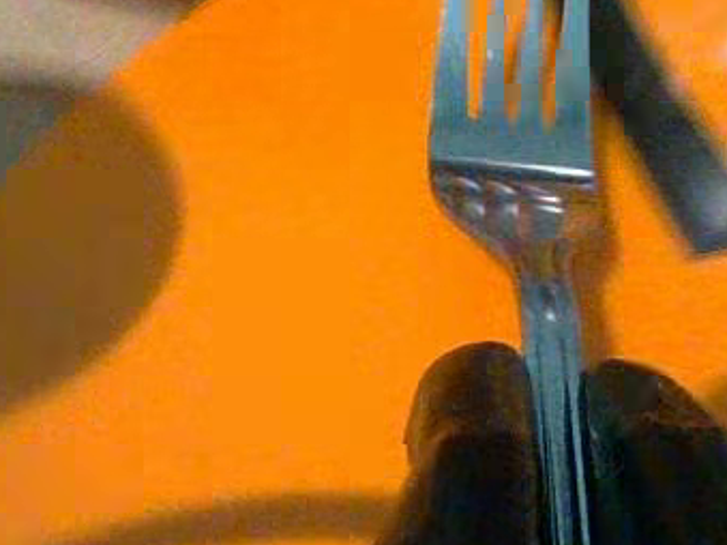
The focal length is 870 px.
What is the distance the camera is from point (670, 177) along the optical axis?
133 millimetres

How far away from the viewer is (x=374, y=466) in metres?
0.108

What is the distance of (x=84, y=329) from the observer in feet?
0.399

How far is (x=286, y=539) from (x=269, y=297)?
0.034m

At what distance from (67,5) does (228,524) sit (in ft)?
0.374

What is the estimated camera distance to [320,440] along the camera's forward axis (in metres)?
0.111

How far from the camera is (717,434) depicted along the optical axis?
0.074m

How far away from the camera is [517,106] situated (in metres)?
0.137

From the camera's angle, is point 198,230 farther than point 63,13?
No

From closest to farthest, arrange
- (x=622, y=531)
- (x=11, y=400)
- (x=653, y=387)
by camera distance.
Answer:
(x=622, y=531)
(x=653, y=387)
(x=11, y=400)

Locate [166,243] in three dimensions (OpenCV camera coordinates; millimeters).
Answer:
(-28, -4, 129)

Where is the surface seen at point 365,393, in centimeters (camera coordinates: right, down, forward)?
(0.0, 1.6, 11.4)

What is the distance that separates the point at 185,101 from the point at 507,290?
6.0 cm

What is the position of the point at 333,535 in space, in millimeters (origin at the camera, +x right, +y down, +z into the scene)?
(-4, 32, 104)

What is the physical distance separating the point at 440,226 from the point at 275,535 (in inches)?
1.98

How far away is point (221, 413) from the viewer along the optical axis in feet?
0.376

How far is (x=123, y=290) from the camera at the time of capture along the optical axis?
125 millimetres

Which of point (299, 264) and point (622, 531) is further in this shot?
point (299, 264)

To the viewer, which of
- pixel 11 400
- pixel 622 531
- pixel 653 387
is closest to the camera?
pixel 622 531

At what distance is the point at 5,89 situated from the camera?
0.163 metres

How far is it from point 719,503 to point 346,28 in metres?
0.106

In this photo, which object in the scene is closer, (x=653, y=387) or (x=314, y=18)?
(x=653, y=387)
